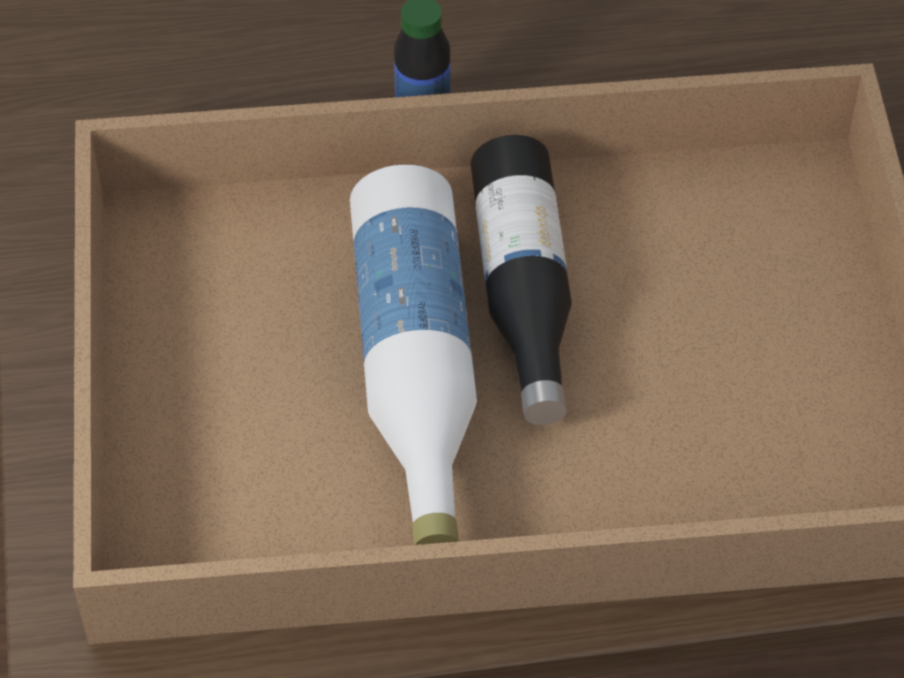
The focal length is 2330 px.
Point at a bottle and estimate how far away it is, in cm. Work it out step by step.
Position in the image: (524, 265)
Endpoints: (486, 285), (567, 273)
Apparent size = √((567 − 486)² + (285 − 273)²) = 82 px
Physical size ≈ 5.9 cm
Distance from the camera = focal length × physical size / apparent size = 2330 × 5.9 / 82 = 167.6 cm
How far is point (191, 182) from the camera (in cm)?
178.1
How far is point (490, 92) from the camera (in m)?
1.74
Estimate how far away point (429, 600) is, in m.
1.55
